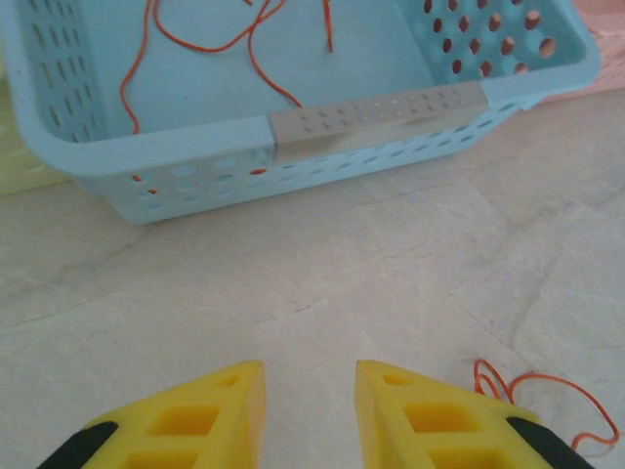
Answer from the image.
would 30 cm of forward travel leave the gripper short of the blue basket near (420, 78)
Nope.
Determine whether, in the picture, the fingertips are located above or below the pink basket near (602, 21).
Below.
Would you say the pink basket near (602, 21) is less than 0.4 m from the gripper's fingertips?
Yep.
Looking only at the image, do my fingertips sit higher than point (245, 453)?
Yep.
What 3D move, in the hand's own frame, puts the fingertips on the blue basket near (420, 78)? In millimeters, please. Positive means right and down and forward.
[70, -56, 186]
